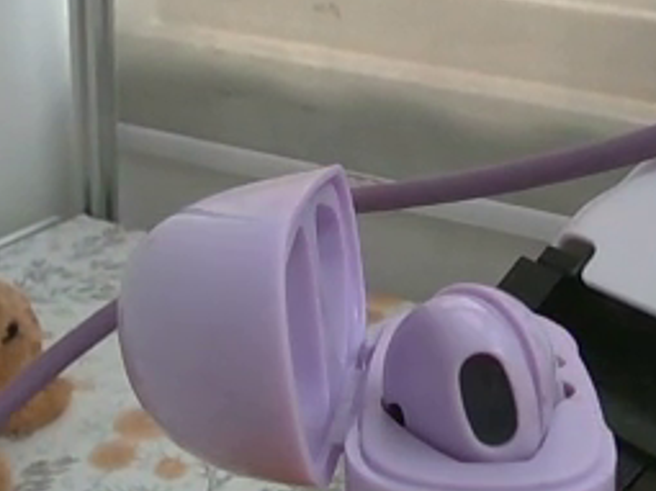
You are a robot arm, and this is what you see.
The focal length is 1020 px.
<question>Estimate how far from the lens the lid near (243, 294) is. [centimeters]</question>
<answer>7</answer>
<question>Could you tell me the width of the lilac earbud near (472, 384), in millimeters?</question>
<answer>13</answer>
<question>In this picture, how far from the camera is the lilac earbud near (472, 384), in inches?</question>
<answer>3</answer>
